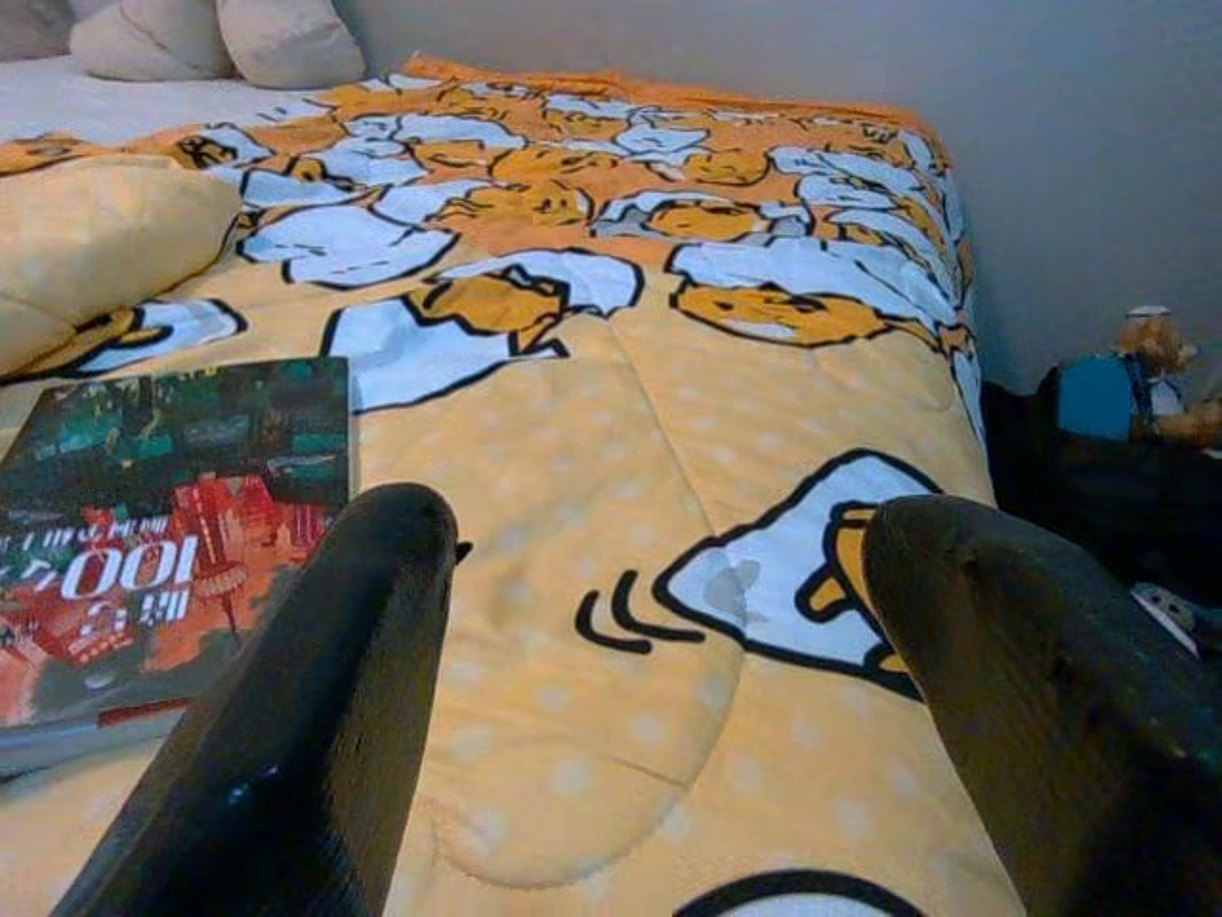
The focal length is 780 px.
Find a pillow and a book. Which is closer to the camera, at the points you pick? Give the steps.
Pillow: pixel (287, 42), depth ≈ 117.6 cm
Book: pixel (167, 501), depth ≈ 29.7 cm
Depths: 29.7 < 117.6
Closer: book
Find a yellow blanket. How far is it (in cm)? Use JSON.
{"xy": [652, 319], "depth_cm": 45.9}
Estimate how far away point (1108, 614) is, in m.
0.067
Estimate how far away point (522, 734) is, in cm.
23.0
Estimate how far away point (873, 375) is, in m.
0.426
